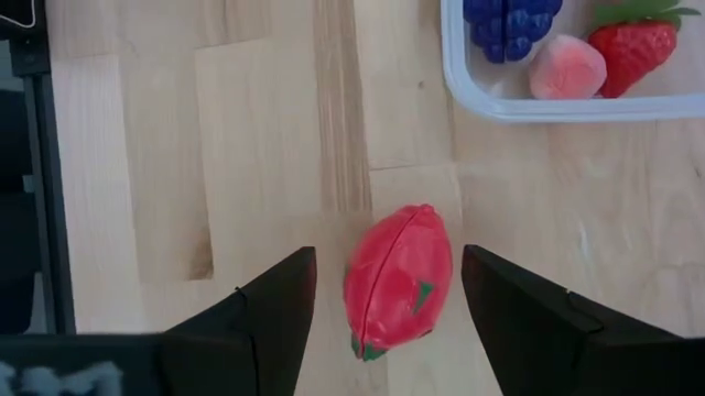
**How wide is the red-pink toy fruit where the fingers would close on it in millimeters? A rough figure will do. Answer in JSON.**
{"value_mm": 49}

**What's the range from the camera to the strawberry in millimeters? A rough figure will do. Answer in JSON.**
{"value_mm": 153}

